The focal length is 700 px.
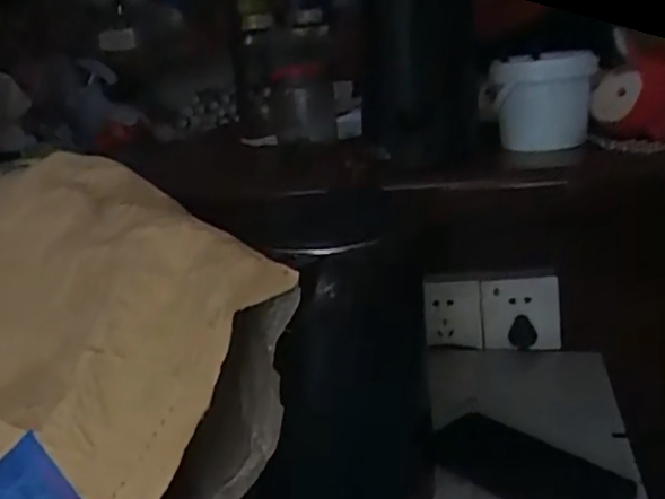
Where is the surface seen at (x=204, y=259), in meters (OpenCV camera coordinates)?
(-0.083, 0.006, 0.457)

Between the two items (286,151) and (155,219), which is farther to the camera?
(286,151)

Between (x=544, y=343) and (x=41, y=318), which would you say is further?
(x=544, y=343)

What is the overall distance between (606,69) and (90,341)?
2.052ft

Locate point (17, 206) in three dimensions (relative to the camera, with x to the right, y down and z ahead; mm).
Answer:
(-336, -46, 736)

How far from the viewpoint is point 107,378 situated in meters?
0.44

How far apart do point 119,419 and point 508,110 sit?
0.54 m

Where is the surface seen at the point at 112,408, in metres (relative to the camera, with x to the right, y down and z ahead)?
(-0.135, 0.097, 0.426)

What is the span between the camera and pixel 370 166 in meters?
0.77

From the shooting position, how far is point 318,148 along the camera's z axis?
910mm

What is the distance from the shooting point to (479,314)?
2.715ft

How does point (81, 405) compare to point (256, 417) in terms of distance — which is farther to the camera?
point (256, 417)

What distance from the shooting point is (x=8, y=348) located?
531 mm

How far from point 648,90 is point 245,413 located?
1.909 feet

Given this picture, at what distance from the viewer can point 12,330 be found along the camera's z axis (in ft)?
1.78

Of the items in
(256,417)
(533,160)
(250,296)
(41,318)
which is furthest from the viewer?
(533,160)

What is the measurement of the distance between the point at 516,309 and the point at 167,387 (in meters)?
0.51

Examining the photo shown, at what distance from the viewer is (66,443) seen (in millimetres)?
414

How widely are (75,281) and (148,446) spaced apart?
0.18 metres

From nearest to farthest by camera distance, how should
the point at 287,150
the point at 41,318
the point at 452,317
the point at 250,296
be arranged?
the point at 250,296 < the point at 41,318 < the point at 452,317 < the point at 287,150

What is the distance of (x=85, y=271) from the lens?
53.4 cm

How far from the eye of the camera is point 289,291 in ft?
1.36

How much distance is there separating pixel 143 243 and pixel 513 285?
0.47 metres
